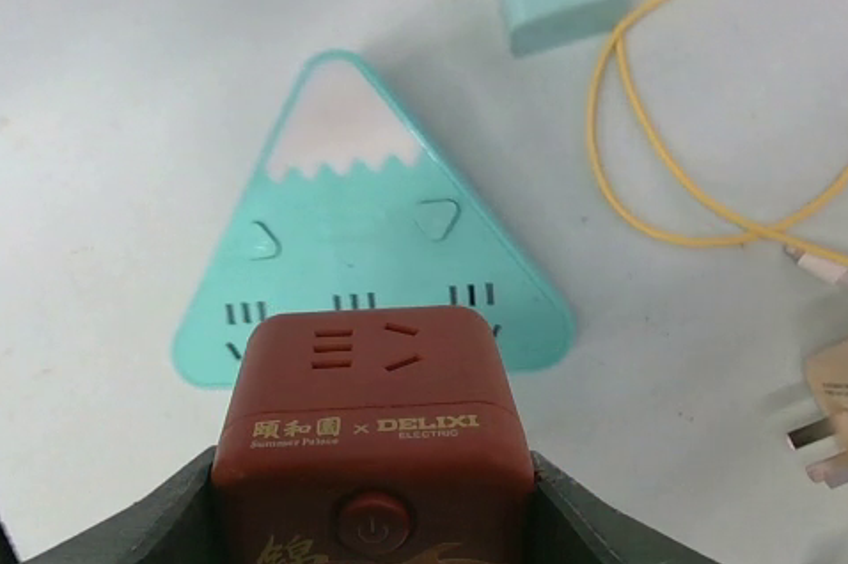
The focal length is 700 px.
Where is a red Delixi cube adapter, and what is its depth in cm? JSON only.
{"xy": [371, 469], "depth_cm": 11.3}
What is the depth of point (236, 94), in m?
0.294
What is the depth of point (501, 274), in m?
0.237
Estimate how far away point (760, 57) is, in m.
0.252
